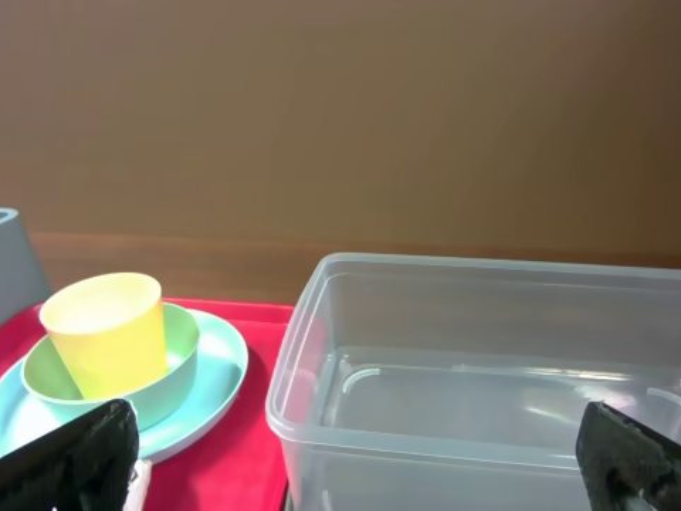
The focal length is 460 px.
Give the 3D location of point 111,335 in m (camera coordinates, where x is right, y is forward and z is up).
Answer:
(-0.142, 0.290, -0.050)

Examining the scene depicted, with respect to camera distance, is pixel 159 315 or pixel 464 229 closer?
pixel 159 315

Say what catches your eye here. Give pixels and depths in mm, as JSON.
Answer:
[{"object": "cup", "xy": [107, 330], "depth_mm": 286}, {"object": "tub", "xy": [531, 371], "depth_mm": 376}]

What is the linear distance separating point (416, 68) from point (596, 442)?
0.516 m

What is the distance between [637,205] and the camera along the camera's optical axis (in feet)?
1.878

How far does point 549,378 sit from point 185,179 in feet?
1.637

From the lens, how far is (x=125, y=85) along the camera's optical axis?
1.898 feet

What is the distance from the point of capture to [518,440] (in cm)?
31.5

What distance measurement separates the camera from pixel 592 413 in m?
0.089

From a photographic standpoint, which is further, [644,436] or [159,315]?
[159,315]

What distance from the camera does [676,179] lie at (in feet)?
1.815

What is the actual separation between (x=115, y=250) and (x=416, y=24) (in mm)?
468

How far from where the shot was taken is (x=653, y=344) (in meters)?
0.355

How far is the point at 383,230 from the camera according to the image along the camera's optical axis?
62.5 centimetres

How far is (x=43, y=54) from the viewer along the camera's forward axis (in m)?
0.571

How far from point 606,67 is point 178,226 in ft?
1.896

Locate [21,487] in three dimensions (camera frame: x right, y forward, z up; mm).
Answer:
(-44, 65, -32)

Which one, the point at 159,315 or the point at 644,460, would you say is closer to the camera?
the point at 644,460
